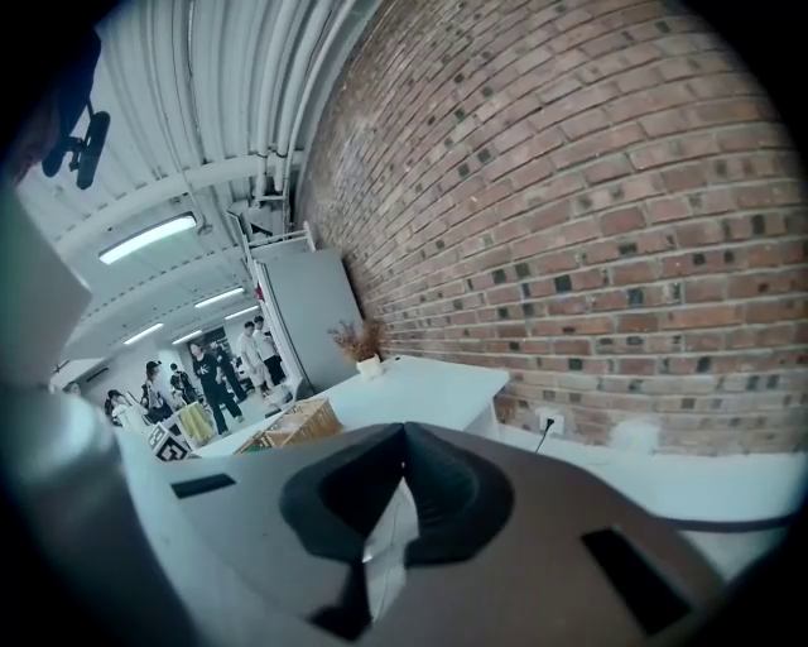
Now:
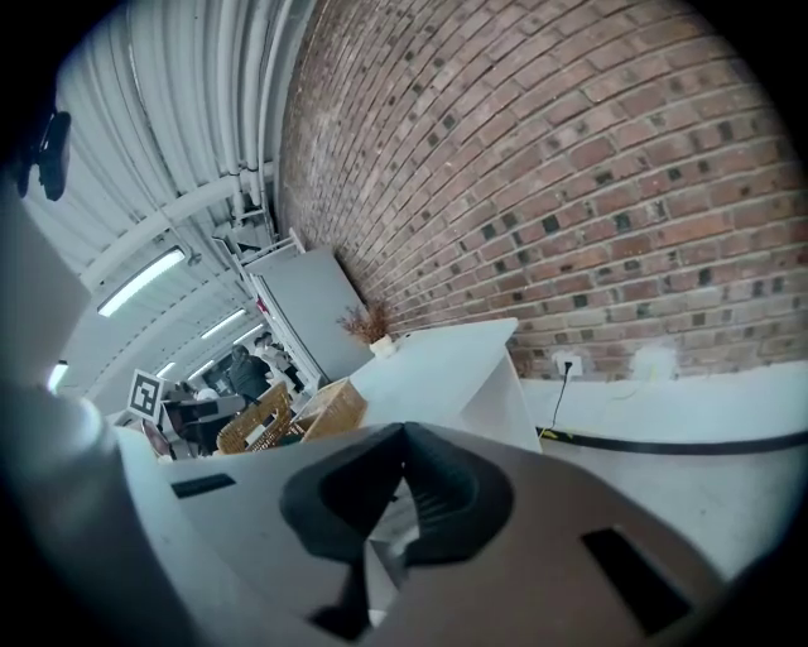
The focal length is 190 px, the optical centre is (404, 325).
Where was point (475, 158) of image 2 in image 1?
[502, 199]
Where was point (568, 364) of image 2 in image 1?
[550, 421]
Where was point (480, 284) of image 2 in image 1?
[479, 325]
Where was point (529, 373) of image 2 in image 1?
[510, 420]
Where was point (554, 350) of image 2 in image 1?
[539, 405]
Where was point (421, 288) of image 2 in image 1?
[420, 314]
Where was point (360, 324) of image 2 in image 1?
[351, 341]
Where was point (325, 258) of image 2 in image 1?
[332, 260]
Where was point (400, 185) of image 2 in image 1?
[421, 208]
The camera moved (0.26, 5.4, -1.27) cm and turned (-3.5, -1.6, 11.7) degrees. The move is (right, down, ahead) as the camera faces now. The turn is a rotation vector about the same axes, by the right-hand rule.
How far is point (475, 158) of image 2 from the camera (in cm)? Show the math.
Same point in image 1: (502, 199)
Lens distortion: too large to triangulate
Depth ≈ 42.9 cm
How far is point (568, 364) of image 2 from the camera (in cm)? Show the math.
Same point in image 1: (550, 421)
Lens distortion: too large to triangulate
Depth ≈ 55.1 cm
